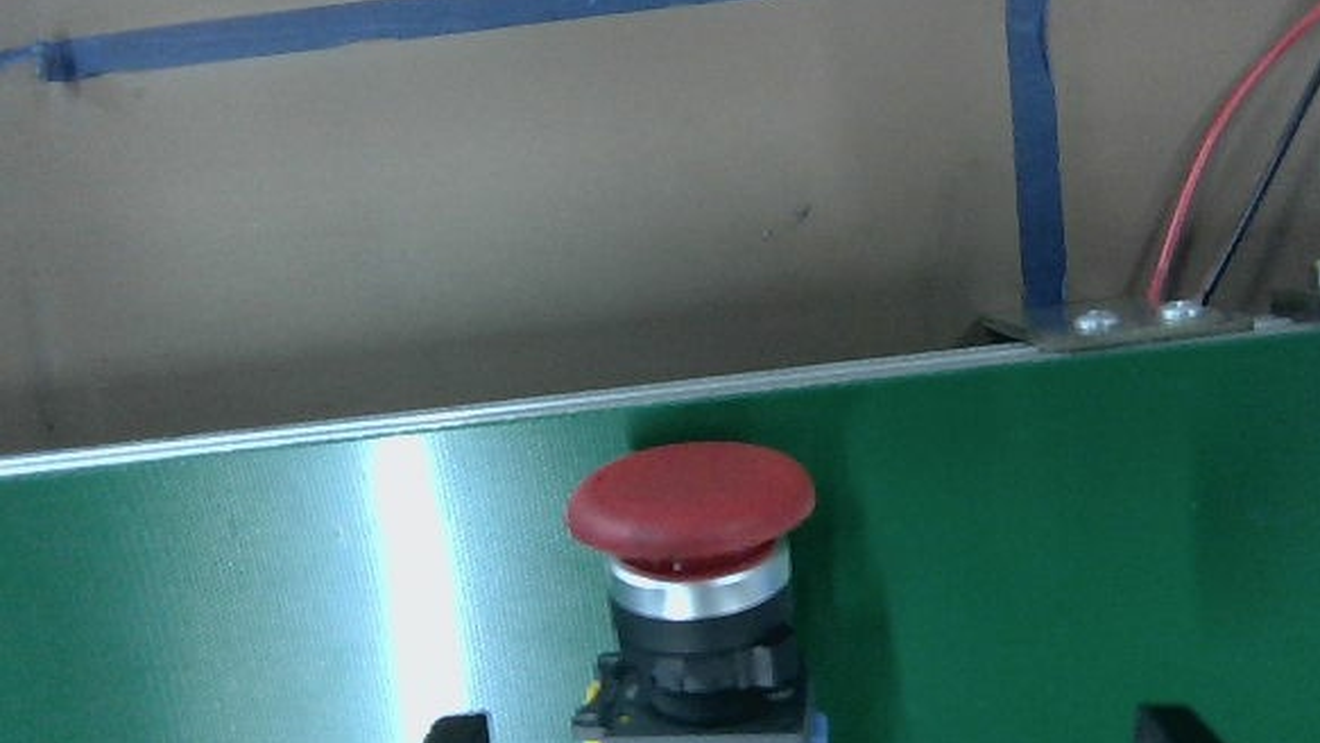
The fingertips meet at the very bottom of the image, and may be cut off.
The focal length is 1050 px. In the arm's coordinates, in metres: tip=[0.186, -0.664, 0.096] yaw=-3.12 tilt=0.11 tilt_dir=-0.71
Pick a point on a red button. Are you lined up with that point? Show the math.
Red button: pixel (682, 510)
Where the gripper would land: (807, 715)
Gap right in the image ~ -0.018 m
Gap up in the image ~ 0.033 m
Image right, in the arm's axes = (cos(yaw), sin(yaw)) = (cos(-3.12), sin(-3.12)) = (-1.000, -0.022)
Image up, in the arm's axes = (-sin(yaw), cos(yaw)) = (0.022, -1.000)
Move = gap right * image right + gap up * image up = -0.018 * (-1.000, -0.022) + 0.033 * (0.022, -1.000) = (0.019, -0.033) m
New position = tip + move = (0.186, -0.664) + (0.019, -0.033) = (0.205, -0.697) m
Length of the move = sqrt(0.019**2 + (-0.033)**2) = 0.038 m
Lined up (within 0.02 m)? 0.038 >= 0.02, so no
